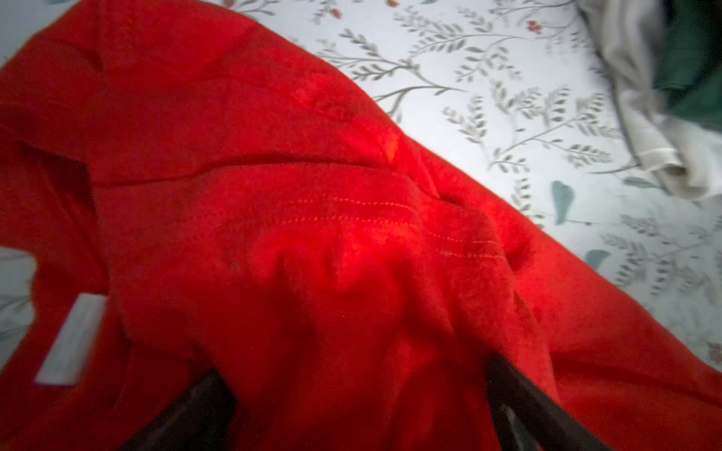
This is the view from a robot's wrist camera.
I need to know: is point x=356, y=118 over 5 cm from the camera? yes
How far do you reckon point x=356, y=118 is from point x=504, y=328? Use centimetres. 10.2 cm
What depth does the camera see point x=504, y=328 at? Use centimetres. 9.4 cm
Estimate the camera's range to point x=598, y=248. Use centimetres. 16.2 cm
